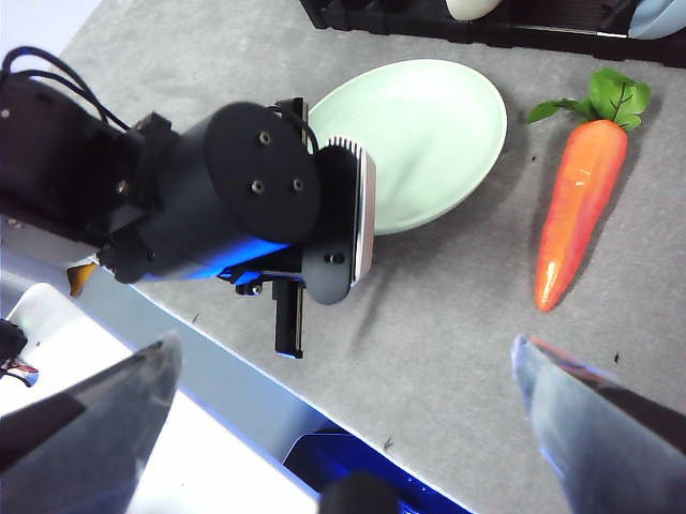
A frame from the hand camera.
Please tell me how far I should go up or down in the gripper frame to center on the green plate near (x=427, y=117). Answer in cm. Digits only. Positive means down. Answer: -3.1
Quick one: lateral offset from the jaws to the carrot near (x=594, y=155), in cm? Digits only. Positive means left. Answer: -16.6
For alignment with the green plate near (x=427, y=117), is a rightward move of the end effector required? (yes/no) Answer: yes
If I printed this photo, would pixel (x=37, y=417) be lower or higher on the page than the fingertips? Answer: lower
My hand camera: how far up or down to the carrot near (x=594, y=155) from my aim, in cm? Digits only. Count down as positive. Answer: -1.6
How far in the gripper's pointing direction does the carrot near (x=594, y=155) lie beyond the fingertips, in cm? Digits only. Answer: 21.8
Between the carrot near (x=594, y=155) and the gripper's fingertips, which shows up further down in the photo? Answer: the gripper's fingertips
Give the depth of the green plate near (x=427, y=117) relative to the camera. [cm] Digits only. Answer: 43.5
